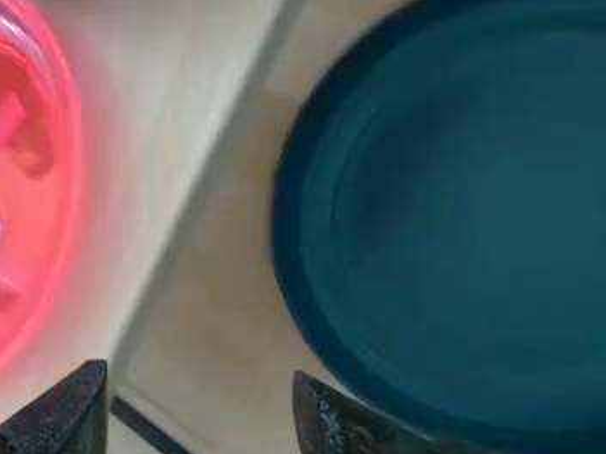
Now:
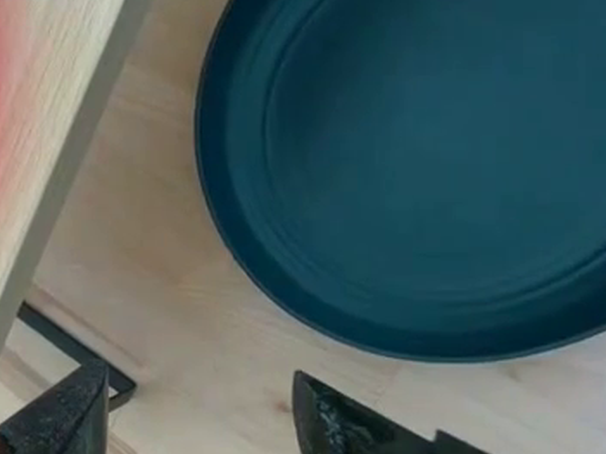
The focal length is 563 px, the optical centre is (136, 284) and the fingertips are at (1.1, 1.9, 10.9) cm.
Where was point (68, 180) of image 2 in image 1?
[173, 261]
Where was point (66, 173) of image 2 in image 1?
[171, 256]
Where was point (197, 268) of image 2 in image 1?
[270, 356]
